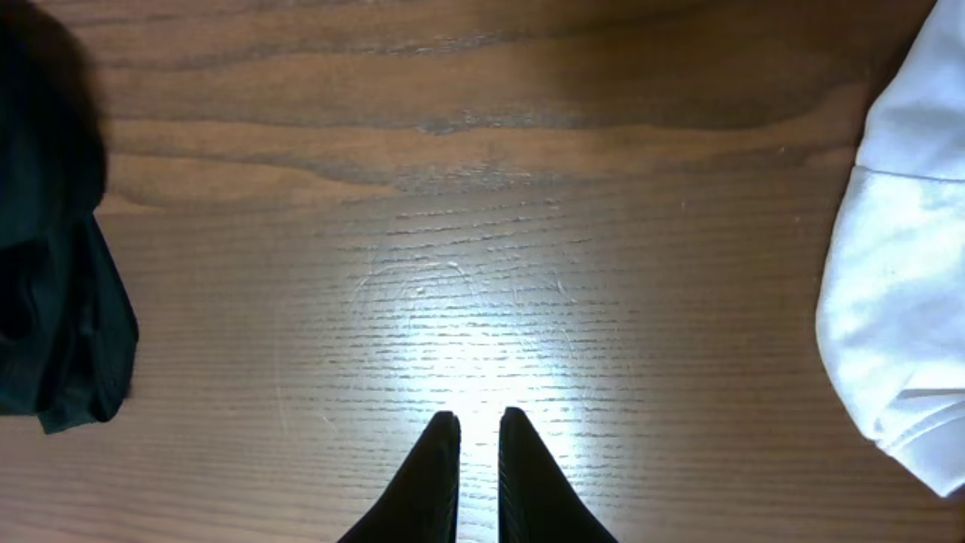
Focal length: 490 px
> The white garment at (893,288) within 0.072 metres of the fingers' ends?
No
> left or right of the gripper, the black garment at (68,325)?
Left
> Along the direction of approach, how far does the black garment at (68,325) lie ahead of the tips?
Roughly 0.113 metres
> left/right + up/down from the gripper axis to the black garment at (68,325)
Left: 0.183 metres / down: 0.041 metres
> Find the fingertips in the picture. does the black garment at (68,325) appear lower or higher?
Higher
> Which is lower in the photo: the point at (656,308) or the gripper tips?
The gripper tips
